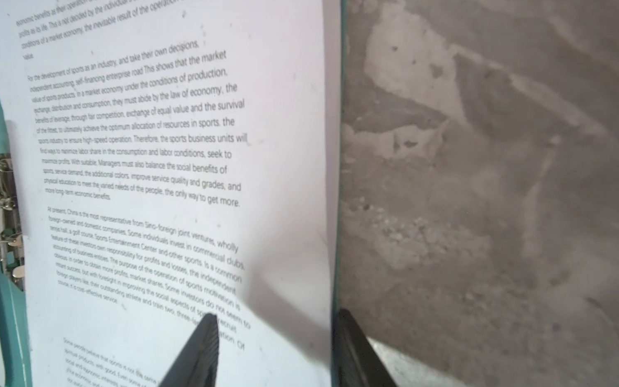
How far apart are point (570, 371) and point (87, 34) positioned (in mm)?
204

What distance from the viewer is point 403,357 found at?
0.102 meters

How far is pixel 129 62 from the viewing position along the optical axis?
0.104m

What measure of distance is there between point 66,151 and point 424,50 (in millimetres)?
168

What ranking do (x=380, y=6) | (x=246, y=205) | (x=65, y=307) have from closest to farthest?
1. (x=380, y=6)
2. (x=246, y=205)
3. (x=65, y=307)

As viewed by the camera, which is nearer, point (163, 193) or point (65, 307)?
point (163, 193)

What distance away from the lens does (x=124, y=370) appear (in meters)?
0.146

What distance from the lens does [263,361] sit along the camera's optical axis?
11.5 centimetres

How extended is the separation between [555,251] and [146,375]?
0.576 ft

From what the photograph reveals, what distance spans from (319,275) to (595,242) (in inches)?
2.79

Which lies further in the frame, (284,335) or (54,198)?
(54,198)

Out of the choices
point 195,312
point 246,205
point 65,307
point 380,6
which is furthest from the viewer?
point 65,307

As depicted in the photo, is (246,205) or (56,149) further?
(56,149)

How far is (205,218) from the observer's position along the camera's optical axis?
108mm

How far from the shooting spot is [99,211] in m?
0.129

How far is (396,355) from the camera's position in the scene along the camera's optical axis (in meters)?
0.102

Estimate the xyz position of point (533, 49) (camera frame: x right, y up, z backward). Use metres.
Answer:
(0.054, 0.034, -0.075)

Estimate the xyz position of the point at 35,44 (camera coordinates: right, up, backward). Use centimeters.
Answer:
(-14.4, 7.3, -12.1)

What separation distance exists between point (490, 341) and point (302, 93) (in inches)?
3.49

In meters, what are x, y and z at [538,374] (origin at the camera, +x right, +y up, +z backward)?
(0.062, -0.046, -0.091)

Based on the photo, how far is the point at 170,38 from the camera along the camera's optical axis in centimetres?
9.5

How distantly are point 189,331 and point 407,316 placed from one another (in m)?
0.092

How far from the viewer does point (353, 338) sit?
8.4 cm
